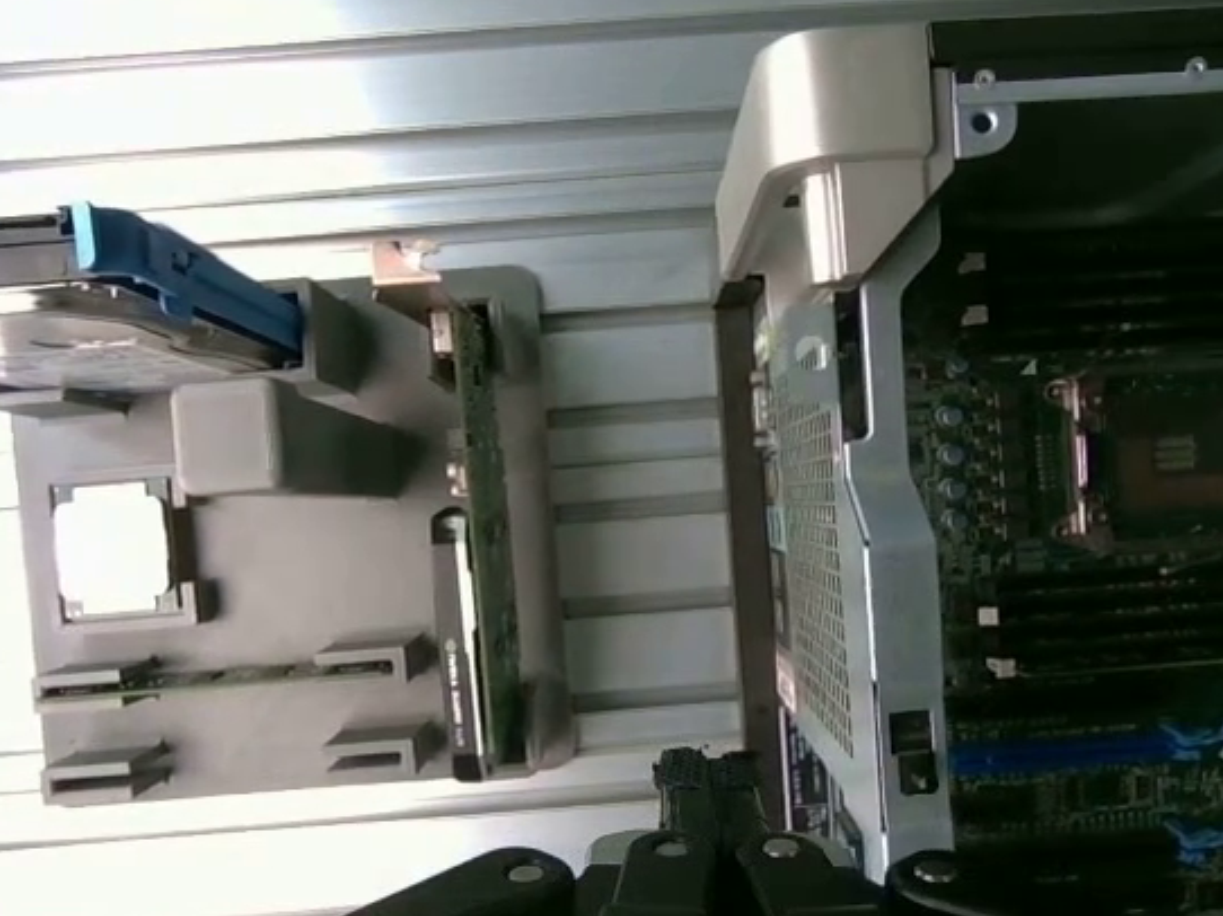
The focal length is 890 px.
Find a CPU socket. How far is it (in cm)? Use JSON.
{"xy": [1169, 447], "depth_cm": 35.5}
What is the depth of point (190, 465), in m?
0.23
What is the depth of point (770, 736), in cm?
35.8
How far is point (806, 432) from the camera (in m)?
0.26
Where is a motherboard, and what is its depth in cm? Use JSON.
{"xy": [1145, 404], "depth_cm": 35.4}
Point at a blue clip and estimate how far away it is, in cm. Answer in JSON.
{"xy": [127, 251], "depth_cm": 21.3}
